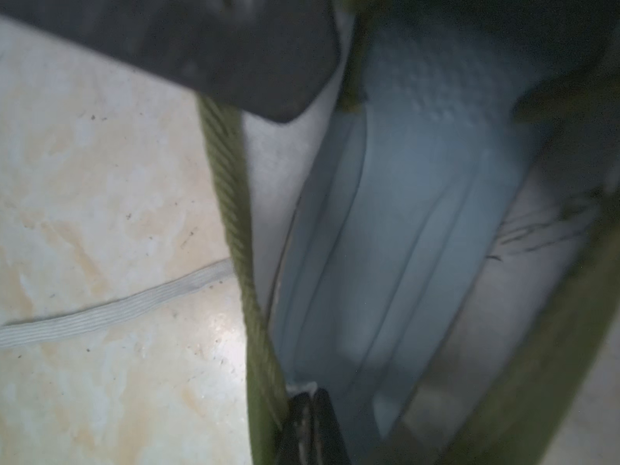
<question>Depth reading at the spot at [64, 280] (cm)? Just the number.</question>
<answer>15.7</answer>
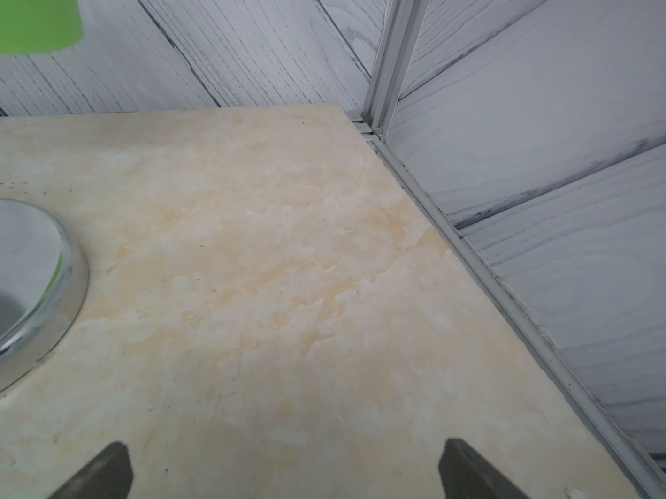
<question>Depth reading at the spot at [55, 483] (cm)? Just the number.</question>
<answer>12.1</answer>
